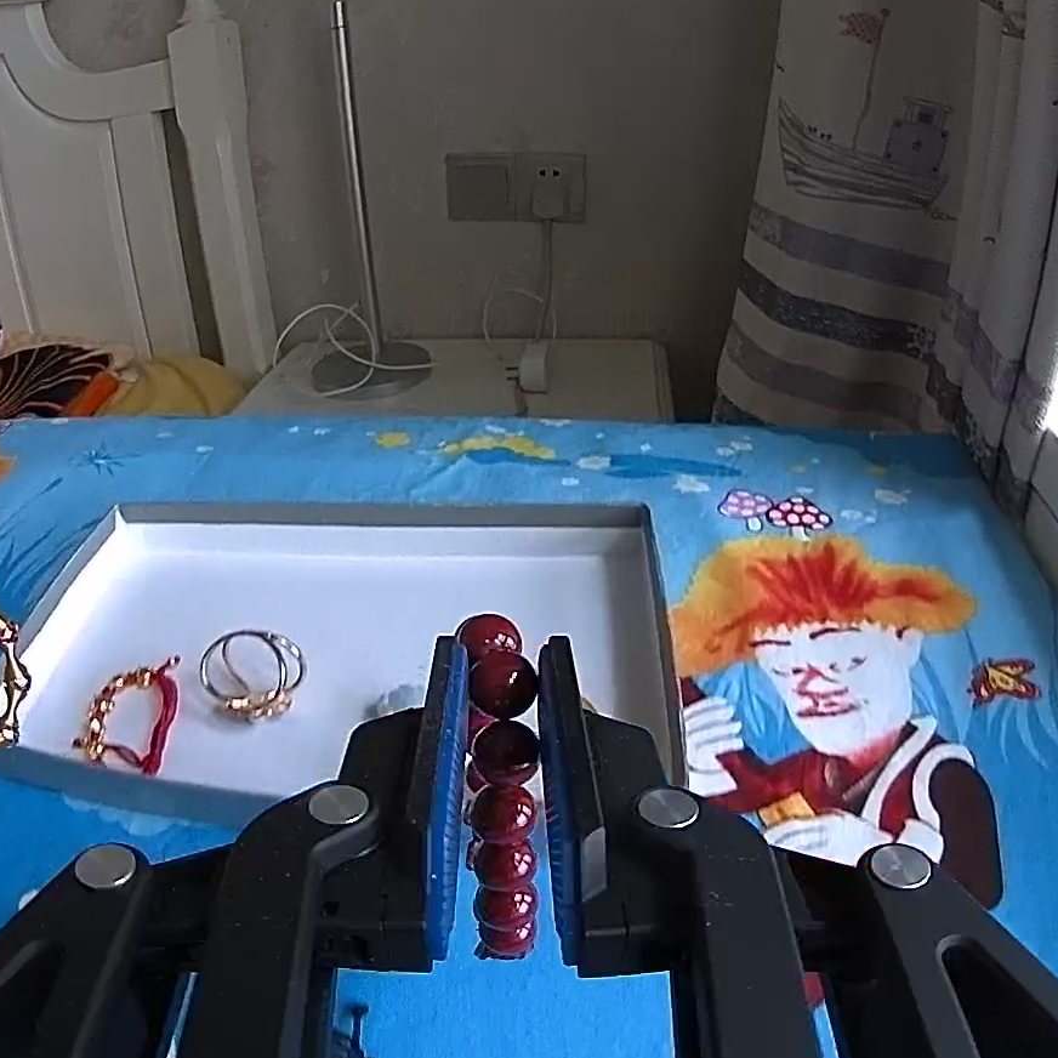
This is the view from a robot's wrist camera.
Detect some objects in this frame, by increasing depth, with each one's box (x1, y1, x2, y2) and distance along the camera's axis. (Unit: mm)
gold metal bangle: [199, 628, 307, 721]; 283 mm
white bedside table: [237, 339, 675, 422]; 862 mm

